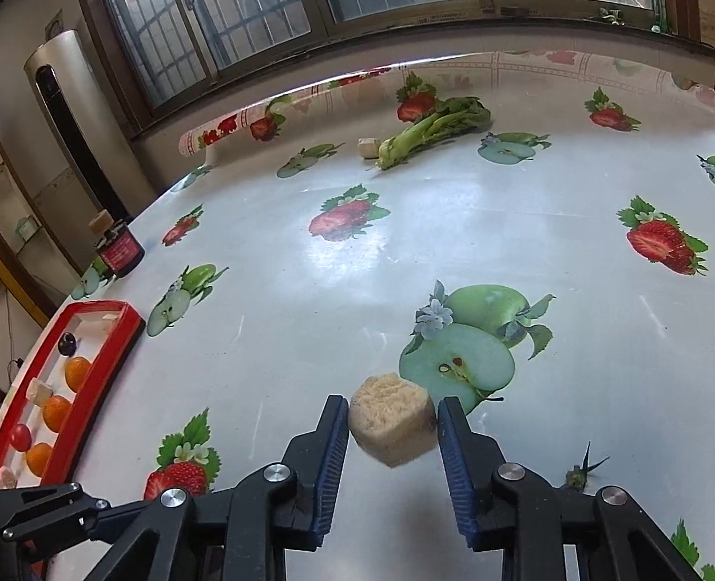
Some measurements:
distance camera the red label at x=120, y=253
397 mm from the camera.
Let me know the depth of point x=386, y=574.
111 mm or so.
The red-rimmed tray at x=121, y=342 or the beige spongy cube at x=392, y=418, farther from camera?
The red-rimmed tray is the farther one.
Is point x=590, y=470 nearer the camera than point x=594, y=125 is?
yep
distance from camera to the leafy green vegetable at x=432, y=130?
Around 361 mm.
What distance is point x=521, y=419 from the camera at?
Looks like 142 mm.
